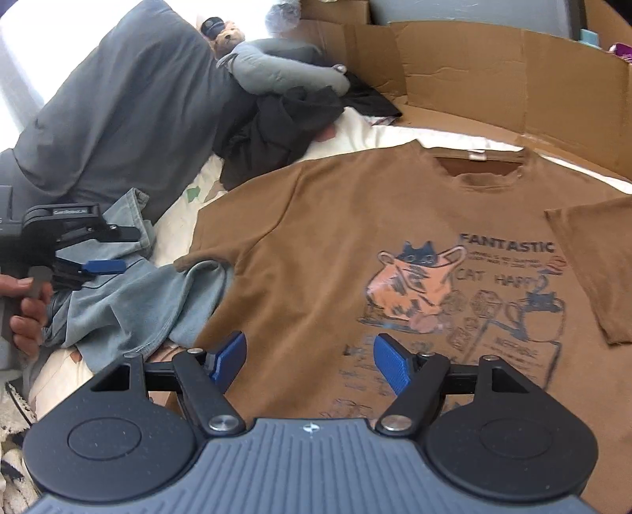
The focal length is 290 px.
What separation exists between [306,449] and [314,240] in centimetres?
32.4

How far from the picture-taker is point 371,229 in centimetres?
35.3

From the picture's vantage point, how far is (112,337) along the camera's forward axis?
33.8cm

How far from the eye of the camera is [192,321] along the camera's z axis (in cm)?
33.2

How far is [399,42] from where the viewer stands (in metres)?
0.49

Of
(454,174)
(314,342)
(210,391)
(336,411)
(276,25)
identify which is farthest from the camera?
(276,25)

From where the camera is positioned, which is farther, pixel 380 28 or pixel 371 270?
pixel 380 28

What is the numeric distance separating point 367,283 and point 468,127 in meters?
0.44

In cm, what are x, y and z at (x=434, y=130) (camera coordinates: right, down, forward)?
(22.3, -25.4, 46.6)

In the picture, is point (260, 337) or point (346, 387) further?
point (260, 337)

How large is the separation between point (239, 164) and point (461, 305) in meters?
0.43

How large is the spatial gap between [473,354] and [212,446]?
244mm

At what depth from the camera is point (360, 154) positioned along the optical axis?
0.45 m

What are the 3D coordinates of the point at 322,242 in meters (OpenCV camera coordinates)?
(0.011, -0.031, 0.360)

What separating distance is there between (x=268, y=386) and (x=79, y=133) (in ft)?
1.98

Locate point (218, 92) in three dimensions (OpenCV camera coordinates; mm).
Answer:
(-205, -381, 532)

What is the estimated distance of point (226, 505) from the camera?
34 mm

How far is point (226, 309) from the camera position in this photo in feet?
1.02

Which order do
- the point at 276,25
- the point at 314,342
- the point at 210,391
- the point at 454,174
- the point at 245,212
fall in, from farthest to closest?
the point at 276,25, the point at 245,212, the point at 454,174, the point at 314,342, the point at 210,391

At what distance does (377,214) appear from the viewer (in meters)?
0.36

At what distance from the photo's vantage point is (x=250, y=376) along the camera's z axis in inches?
10.87

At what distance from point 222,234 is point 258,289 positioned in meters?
0.15
